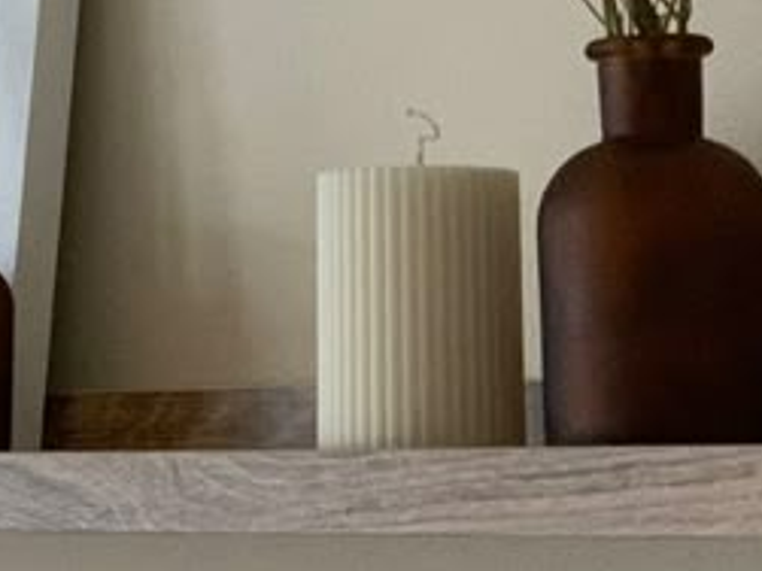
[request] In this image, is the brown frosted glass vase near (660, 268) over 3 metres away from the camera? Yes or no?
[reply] no
